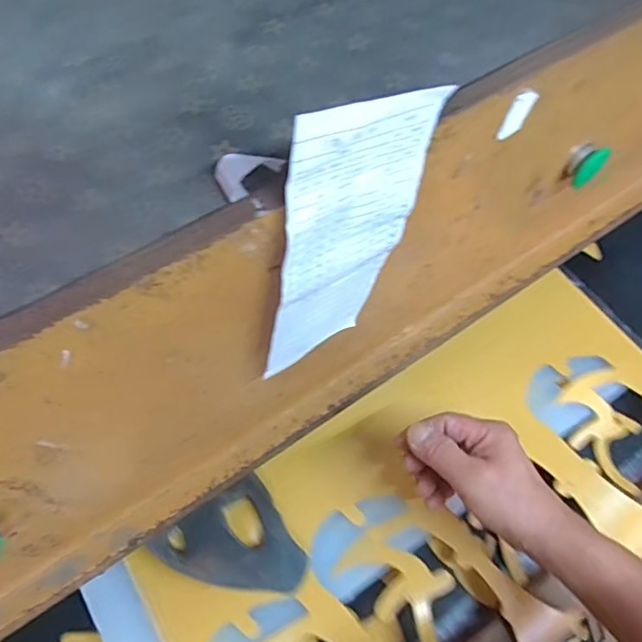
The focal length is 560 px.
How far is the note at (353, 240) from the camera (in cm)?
33.7
